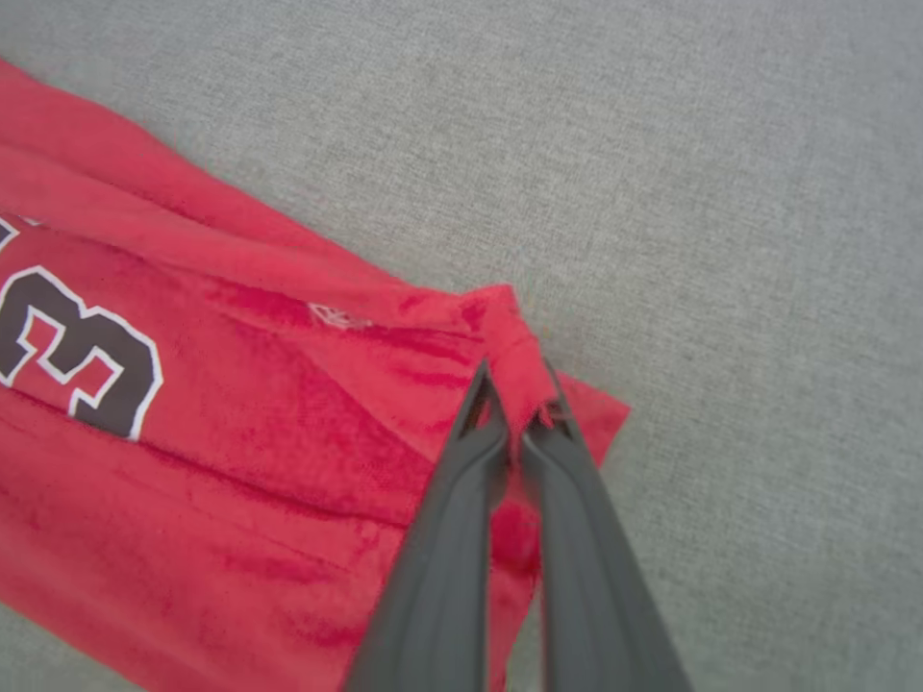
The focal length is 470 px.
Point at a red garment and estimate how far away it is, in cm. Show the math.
Location: (181, 527)
Edge pixels: (24, 613), (228, 187)
Size in the image = √((228 − 24)² + (613 − 187)²) = 472 px
Actual size ≈ 16.3 cm
Distance from the camera = focal length × actual size ÷ size in the image = 470 × 16.3 ÷ 472 = 16.2 cm
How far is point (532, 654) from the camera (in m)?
0.143
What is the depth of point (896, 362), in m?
0.164
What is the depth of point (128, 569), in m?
0.146
